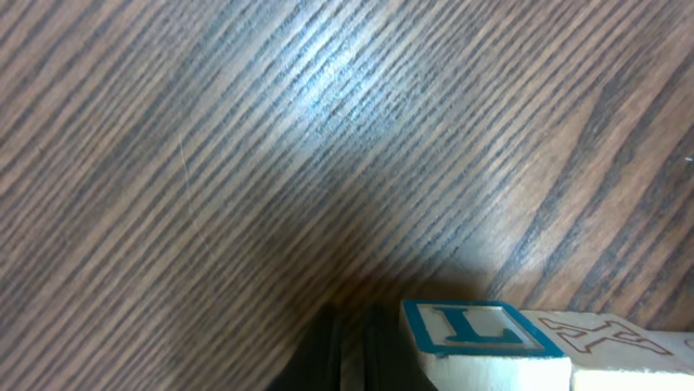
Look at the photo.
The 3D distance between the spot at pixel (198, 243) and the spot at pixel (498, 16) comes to 0.10 m.
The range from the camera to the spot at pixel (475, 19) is 0.09 m.
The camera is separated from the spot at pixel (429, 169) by 0.09 m.
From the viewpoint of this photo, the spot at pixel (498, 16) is 0.09 m away.
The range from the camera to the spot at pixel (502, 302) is 0.09 m.
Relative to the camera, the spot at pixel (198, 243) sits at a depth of 0.10 m.
